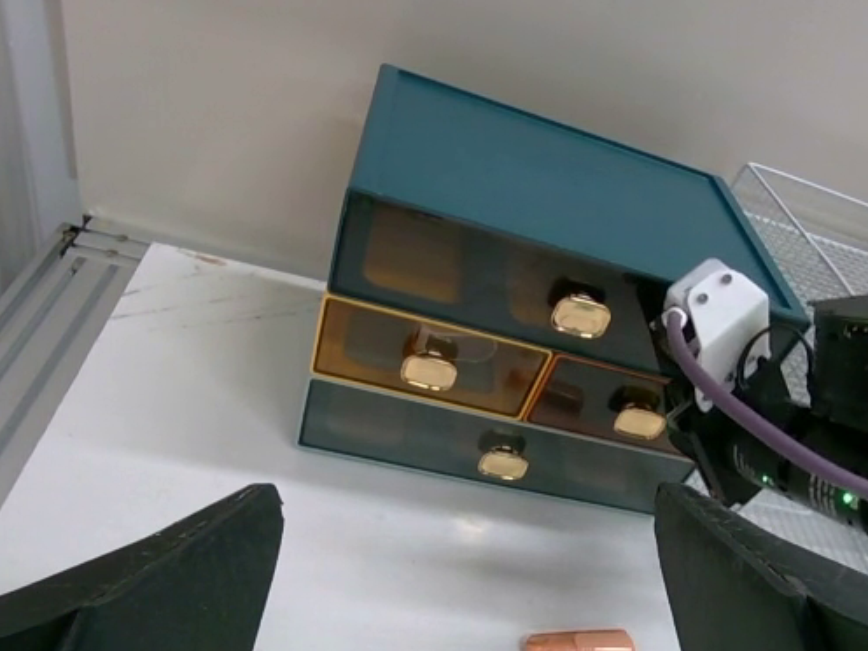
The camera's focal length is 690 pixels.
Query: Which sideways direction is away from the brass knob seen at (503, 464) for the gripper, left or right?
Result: left
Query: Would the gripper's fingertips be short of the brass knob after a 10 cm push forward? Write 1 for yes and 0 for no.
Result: 1
